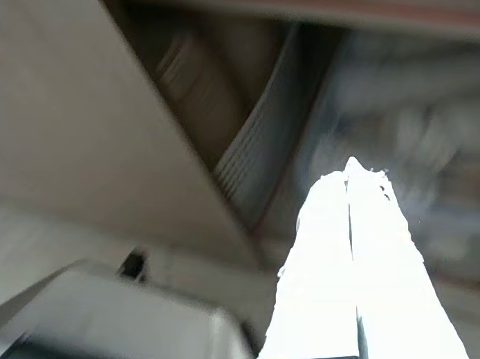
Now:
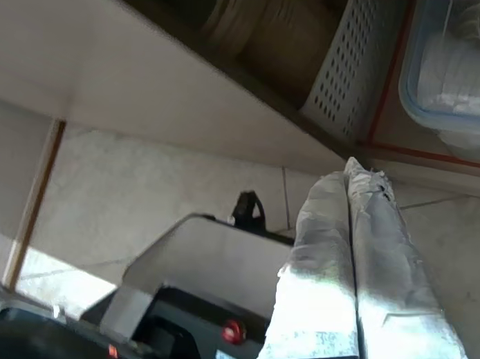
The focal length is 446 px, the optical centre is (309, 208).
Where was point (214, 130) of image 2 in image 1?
[120, 182]
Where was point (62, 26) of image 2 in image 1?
[32, 35]
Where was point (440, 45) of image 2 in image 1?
[328, 141]
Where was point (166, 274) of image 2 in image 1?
[28, 326]
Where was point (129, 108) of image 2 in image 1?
[39, 147]
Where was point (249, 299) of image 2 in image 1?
[121, 355]
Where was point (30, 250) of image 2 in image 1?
out of view
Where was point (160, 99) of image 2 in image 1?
[82, 135]
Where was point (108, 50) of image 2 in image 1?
[64, 68]
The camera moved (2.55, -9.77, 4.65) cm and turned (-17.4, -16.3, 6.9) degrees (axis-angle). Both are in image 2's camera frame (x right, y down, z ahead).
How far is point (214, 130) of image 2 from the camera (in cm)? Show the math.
Match in image 1: (120, 182)
Lens distortion: small
With the camera's turn undone = (120, 182) rotated by (17.4, 16.3, -6.9) degrees = (241, 62)
Shift in y = 62 - 130 = -68 px
Pixels from centre = 62 - 208 = -146 px
Depth = (focal length * move down - pixels from centre * move ahead) / shift = (446 * (-9.77) - (-146) * 4.65) / (-68) = (-4357.42 - (-678.9)) / (-68) = -3678.52 / (-68) = 54.1 cm
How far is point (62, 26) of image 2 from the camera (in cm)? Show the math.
Match in image 1: (32, 35)
Lens distortion: small
With the camera's turn undone = (32, 35) rotated by (17.4, 16.3, -6.9) degrees = (131, -77)
Shift in y = -77 - 26 = -103 px
Pixels from centre = -77 - 208 = -285 px
Depth = (focal length * move down - pixels from centre * move ahead) / shift = (446 * (-9.77) - (-285) * 4.65) / (-103) = (-4357.42 - (-1325.25)) / (-103) = -3032.17 / (-103) = 29.4 cm
